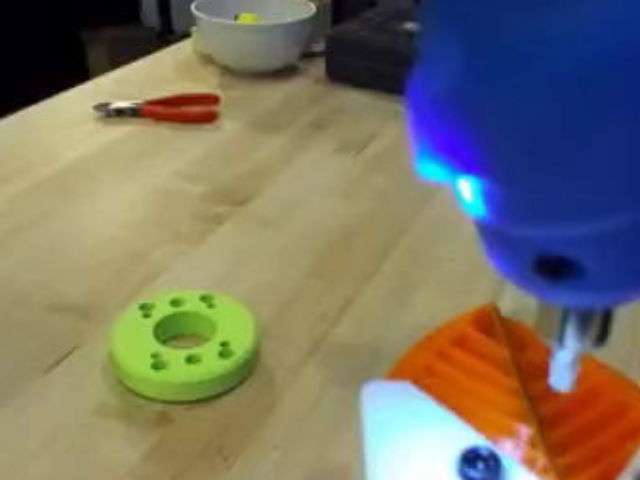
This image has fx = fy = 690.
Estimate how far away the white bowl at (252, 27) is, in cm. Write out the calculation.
Actual span: about 14.4 cm
Edges: (193, 32), (313, 32)
Span in pixels = 313 - 193 = 120 px
Depth = focal length * actual span / span in pixels = 690 * 14.4 / 120 = 82.8 cm
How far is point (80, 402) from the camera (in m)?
0.40
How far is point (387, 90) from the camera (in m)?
0.83
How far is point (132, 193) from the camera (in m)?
0.60
